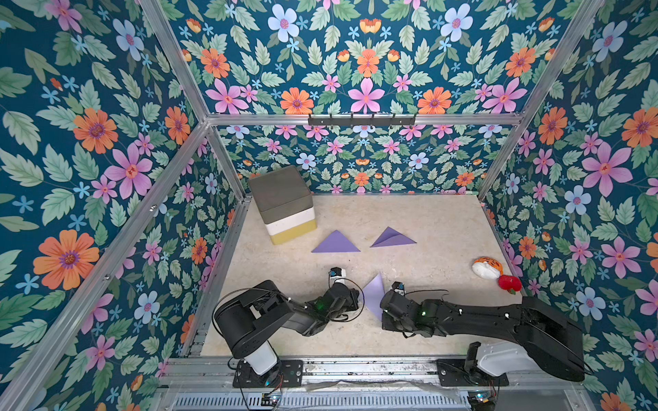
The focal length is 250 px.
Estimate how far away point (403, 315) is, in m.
0.651
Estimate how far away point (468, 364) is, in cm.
65.7
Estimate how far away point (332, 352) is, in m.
0.794
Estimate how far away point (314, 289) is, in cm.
93.0
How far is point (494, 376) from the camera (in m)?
0.617
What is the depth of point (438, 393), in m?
0.705
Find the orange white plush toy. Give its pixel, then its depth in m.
(486, 267), 0.908 m
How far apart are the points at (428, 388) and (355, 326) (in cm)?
26.8
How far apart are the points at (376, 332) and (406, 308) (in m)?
0.234
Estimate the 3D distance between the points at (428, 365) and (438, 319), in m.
0.290
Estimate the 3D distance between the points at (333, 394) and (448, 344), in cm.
38.7
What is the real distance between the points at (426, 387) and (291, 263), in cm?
61.2
